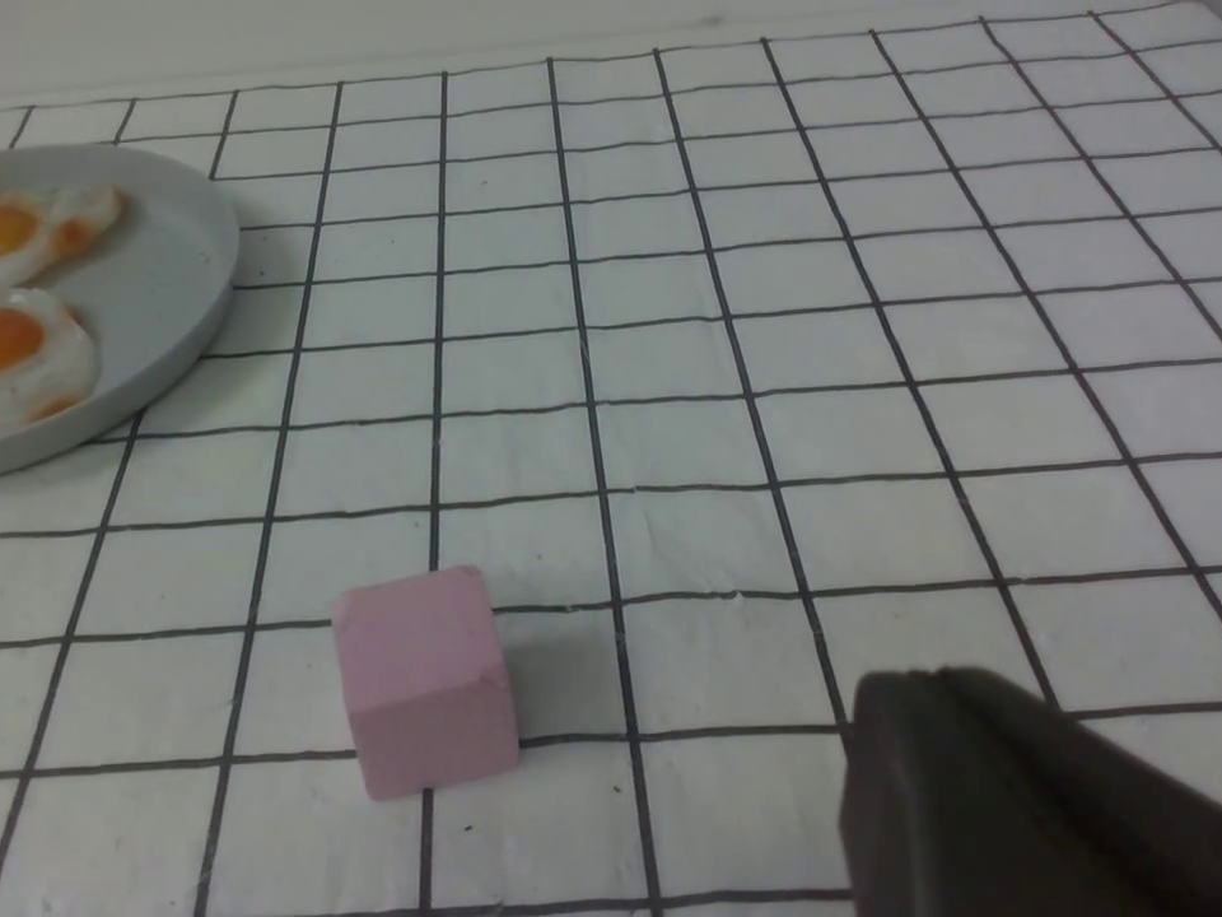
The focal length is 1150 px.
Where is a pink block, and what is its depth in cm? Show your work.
Location: (415, 634)
Opposite edges: (401, 580), (448, 783)
Span in pixels = √((448 − 401)² + (783 − 580)²) = 208 px
Actual span ≈ 4.7 cm
Distance = focal length × actual span / span in pixels = 1150 × 4.7 / 208 = 26.0 cm
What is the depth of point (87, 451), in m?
0.363
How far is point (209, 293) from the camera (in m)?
0.414
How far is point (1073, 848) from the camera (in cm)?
8.4
